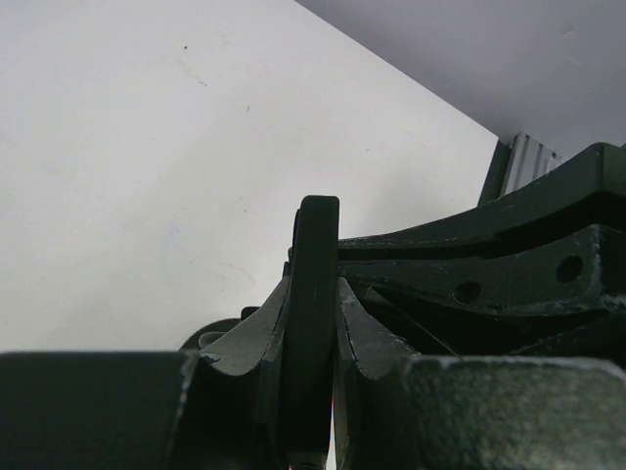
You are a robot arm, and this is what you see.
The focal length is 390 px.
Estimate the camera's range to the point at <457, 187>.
The estimated depth of the point at <457, 187> from the camera is 20.8 inches.
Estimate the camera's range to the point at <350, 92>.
The estimated depth of the point at <350, 92> from the camera is 21.2 inches.
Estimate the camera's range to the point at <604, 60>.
The estimated depth of the point at <604, 60> from the camera is 19.3 inches.
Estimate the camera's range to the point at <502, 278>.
The estimated depth of the point at <502, 278> from the camera is 4.5 inches.
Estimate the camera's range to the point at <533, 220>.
The estimated depth of the point at <533, 220> from the camera is 4.3 inches.
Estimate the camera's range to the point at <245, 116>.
The estimated depth of the point at <245, 116> from the camera is 18.3 inches.
